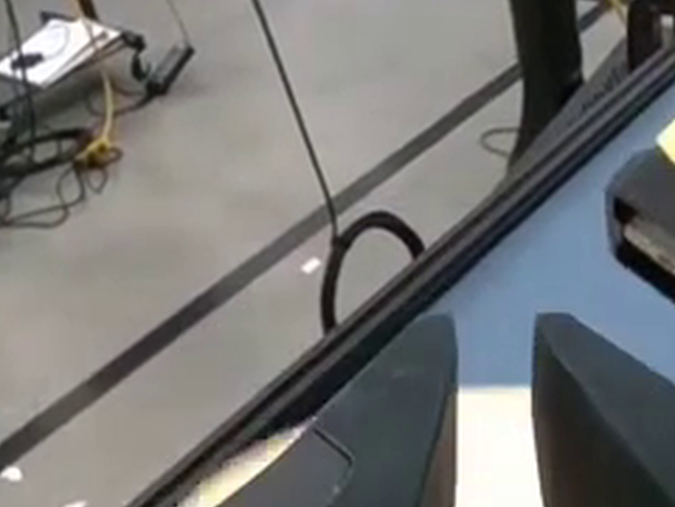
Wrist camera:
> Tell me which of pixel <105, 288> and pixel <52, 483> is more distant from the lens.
pixel <105, 288>
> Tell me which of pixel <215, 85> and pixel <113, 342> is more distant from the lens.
pixel <215, 85>
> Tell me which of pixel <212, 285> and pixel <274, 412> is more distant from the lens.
pixel <212, 285>
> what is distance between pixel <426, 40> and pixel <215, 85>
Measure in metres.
0.69
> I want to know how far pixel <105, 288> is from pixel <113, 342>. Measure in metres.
0.20
